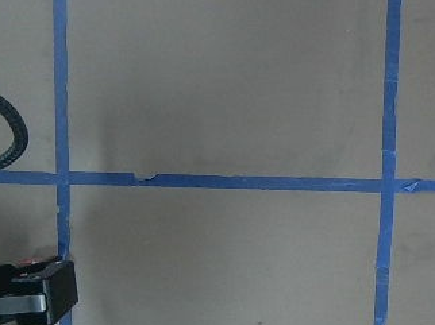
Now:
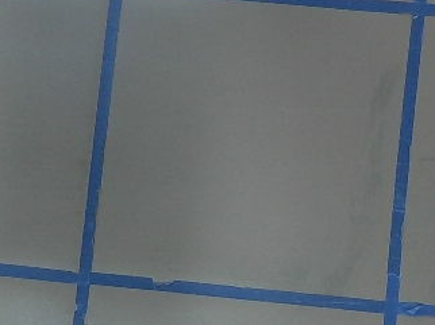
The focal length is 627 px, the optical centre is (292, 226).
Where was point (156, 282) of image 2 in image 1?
[138, 177]
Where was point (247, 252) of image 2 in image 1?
[232, 138]
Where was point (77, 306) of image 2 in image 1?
[59, 209]
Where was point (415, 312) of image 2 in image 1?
[413, 188]
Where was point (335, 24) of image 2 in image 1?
out of view
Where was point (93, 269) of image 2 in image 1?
[71, 167]
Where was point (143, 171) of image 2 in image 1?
[112, 58]
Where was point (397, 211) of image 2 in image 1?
[389, 81]
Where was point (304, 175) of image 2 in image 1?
[286, 49]
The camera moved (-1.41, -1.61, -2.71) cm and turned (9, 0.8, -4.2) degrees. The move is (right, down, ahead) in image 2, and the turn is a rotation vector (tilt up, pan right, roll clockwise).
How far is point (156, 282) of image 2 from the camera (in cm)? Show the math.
Same point in image 1: (138, 177)
Lens distortion: small
Corrected for the turn = (138, 177) rotated by (-9, -0.8, 4.2) degrees = (129, 264)
Disparity in x = 129 - 156 = -27 px
Pixels from centre = 129 - 292 = -163 px
Depth = (focal length * move right - pixels from centre * move ahead) / disparity = (627 * (-1.41) - (-163) * (-2.71)) / (-27) = (-884.07 - 441.73) / (-27) = -1325.8 / (-27) = 49.1 cm
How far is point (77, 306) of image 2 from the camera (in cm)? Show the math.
Same point in image 1: (59, 209)
Lens distortion: small
Corrected for the turn = (59, 209) rotated by (-9, -0.8, 4.2) degrees = (46, 290)
Disparity in x = 46 - 77 = -31 px
Pixels from centre = 46 - 292 = -246 px
Depth = (focal length * move right - pixels from centre * move ahead) / disparity = (627 * (-1.41) - (-246) * (-2.71)) / (-31) = (-884.07 - 666.66) / (-31) = -1550.73 / (-31) = 50.0 cm
